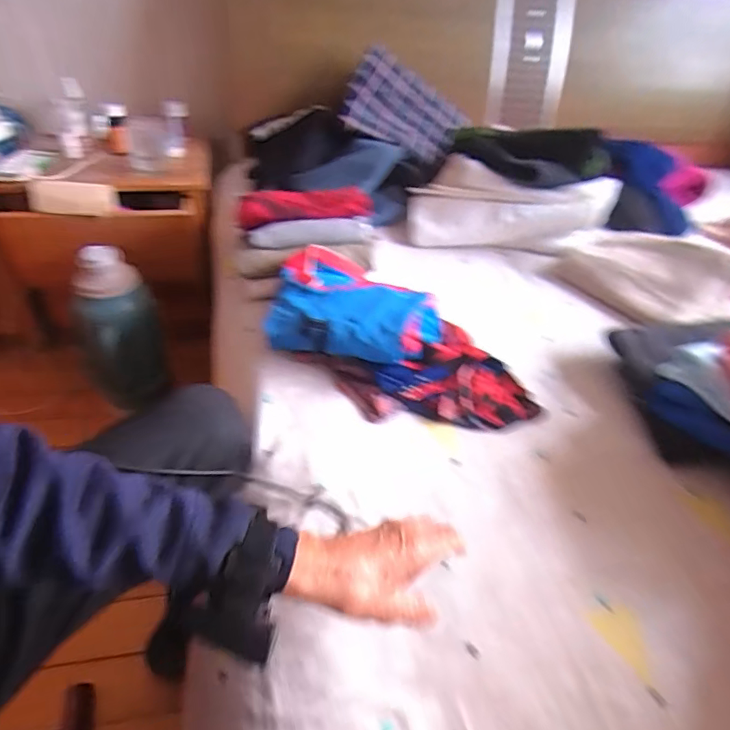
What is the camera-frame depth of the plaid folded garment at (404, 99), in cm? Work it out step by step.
Opposite edges: (351, 75), (446, 151)
Physical size across the line of sight ≈ 28.4 cm
Size in the image = √((446 - 351)² + (151 - 75)²) = 122 px
Focal length ≈ 510 px
Distance from the camera = focal length · physical size / size in the image = 510 · 28.4 / 122 = 118.7 cm
